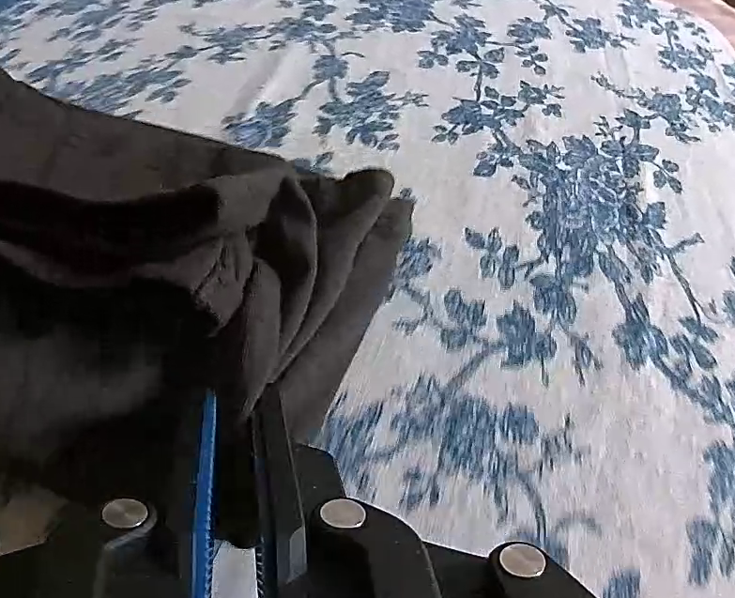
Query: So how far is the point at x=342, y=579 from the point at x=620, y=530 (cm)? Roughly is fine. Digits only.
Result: 10
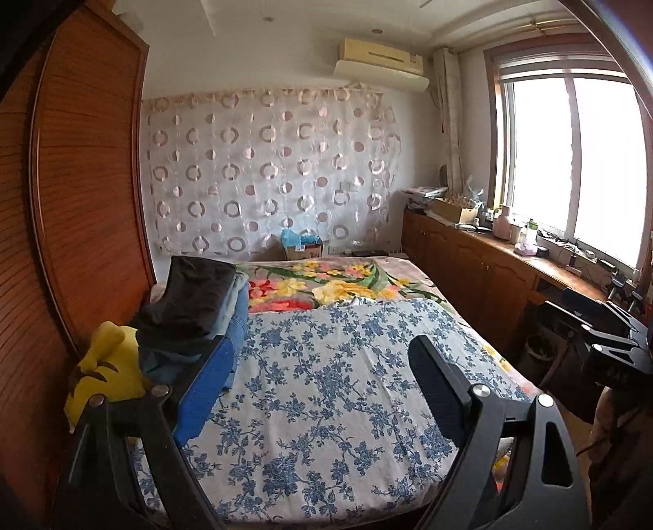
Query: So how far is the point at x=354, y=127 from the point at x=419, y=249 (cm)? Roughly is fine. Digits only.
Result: 119
